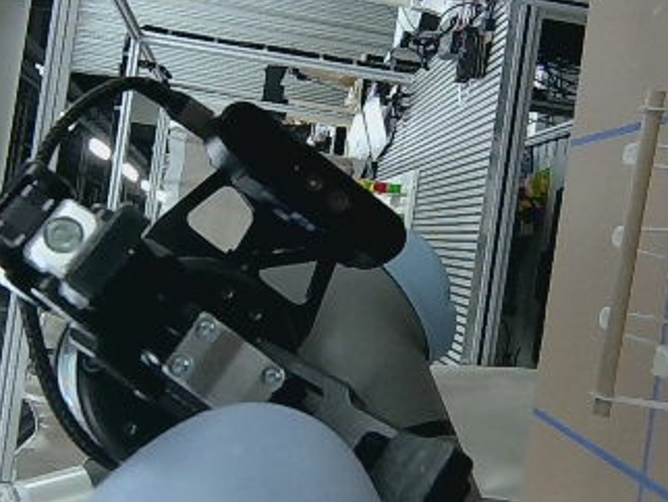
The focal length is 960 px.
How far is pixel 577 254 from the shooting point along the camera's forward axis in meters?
1.34

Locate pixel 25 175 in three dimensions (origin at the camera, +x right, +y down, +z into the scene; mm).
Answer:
(-81, -20, 253)

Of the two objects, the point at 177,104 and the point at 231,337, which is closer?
the point at 231,337

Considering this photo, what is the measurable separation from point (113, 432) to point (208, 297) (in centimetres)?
6.3

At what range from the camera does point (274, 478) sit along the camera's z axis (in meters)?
0.16

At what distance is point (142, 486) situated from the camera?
15.6cm

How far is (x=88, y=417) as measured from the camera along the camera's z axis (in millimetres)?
308

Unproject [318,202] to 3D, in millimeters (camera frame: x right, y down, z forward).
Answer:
(-6, -19, 364)

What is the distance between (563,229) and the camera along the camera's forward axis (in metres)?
1.41

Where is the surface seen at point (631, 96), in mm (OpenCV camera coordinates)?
(379, -197, 1216)

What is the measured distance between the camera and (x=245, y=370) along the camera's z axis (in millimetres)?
257

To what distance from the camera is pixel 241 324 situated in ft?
1.16

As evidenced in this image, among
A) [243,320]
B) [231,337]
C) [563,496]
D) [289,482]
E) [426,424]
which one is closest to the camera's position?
[289,482]

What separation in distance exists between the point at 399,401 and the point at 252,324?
0.424 ft

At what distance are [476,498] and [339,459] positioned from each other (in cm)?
30.6

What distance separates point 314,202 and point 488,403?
1.59 metres

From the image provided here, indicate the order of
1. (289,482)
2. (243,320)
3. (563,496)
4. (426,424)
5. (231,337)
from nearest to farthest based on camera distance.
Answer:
(289,482) → (231,337) → (243,320) → (426,424) → (563,496)

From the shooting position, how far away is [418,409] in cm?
46.5

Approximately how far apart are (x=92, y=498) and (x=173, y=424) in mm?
147

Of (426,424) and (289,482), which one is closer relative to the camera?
(289,482)

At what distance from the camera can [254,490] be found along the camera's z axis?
0.506 ft

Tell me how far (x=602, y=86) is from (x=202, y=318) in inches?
45.89

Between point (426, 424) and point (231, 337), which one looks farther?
point (426, 424)
